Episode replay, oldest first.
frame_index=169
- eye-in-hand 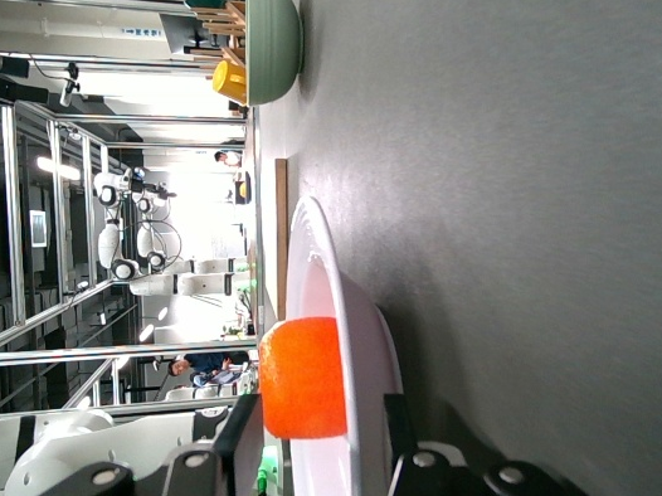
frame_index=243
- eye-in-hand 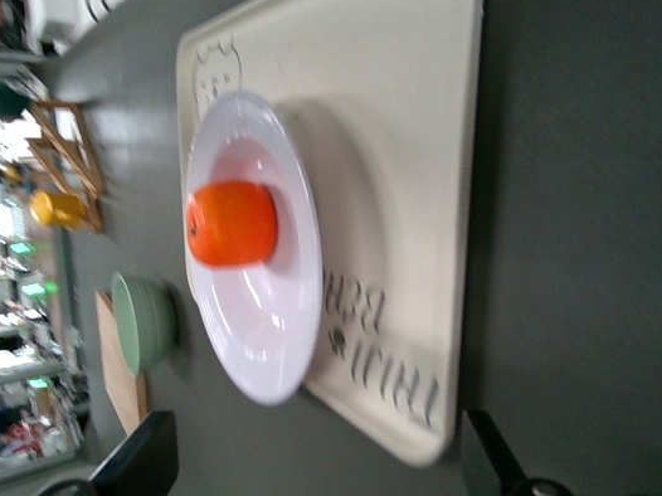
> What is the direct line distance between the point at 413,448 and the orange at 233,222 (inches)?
About 7.5 inches.
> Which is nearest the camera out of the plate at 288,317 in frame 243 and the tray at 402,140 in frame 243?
It looks like the tray is nearer.
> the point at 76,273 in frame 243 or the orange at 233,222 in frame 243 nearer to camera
The orange at 233,222 in frame 243, I think.
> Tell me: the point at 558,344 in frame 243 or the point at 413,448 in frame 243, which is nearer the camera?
I'd say the point at 558,344 in frame 243.
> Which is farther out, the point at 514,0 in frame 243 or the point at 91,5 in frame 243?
The point at 91,5 in frame 243, I'd say.
